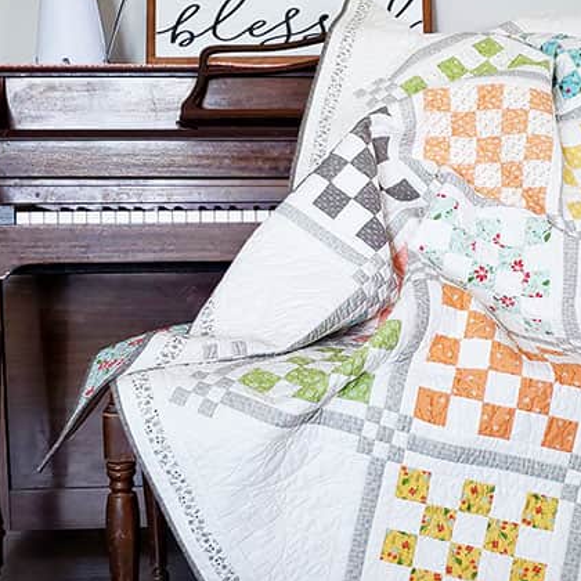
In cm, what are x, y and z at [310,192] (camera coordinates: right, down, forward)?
(3, -14, 187)

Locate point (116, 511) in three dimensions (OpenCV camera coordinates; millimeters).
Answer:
(-231, 295, 1752)

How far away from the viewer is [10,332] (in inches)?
99.4

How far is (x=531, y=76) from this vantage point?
6.45ft

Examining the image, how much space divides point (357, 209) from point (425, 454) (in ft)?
1.27

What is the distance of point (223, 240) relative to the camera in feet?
7.13

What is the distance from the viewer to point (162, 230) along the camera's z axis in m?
2.17

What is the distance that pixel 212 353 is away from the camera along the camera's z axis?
5.61 ft

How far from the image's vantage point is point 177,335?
5.88ft

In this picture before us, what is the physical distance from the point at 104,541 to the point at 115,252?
671mm

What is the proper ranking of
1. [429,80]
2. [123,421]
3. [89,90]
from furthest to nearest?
[89,90] > [429,80] > [123,421]

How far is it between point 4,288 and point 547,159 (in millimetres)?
1117

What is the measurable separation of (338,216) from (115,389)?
412 mm

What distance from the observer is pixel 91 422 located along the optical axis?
256 cm

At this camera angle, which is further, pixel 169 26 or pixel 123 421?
pixel 169 26

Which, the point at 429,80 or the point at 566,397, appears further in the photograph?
the point at 429,80

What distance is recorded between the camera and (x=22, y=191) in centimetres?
231

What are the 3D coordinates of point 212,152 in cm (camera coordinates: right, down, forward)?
(-14, -24, 231)

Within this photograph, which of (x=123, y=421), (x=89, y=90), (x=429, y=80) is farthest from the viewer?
(x=89, y=90)

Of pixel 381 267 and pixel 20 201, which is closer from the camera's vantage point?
pixel 381 267

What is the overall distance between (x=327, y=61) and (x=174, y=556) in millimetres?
1000

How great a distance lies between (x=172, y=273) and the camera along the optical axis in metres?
2.53

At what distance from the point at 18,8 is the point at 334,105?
898mm
